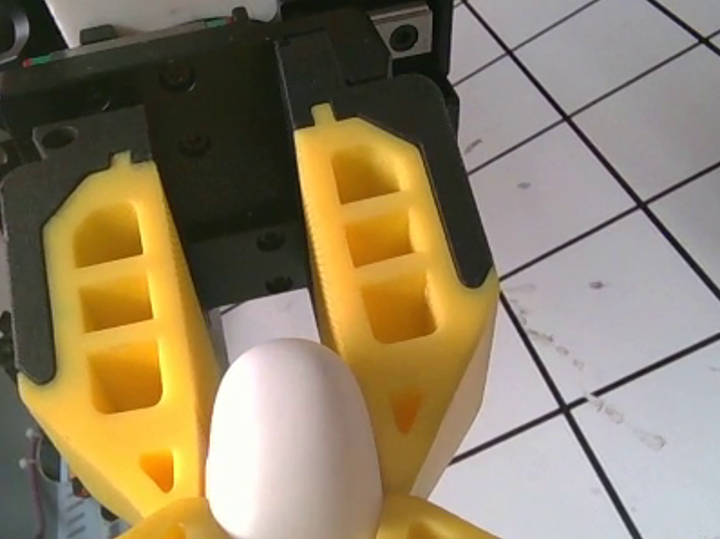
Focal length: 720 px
Q1. In terms of distance from the camera, does the spot at (136,456) exceed the spot at (212,239)?
A1. no

Q2. In terms of distance from the camera, does the spot at (534,196) exceed the spot at (158,415)?
A2. yes

Q3. In terms of distance from the camera, does the spot at (284,179) exceed the spot at (17,538)?
A3. no

Q4. What is the direct line distance between the spot at (534,196) and the spot at (212,239)? A rough figure will do. Answer in a sentence.
A4. That's roughly 38 cm.

Q5. i need the depth for the spot at (601,38)
A rough figure will do. Tell me briefly.
A5. Maybe 56 cm.

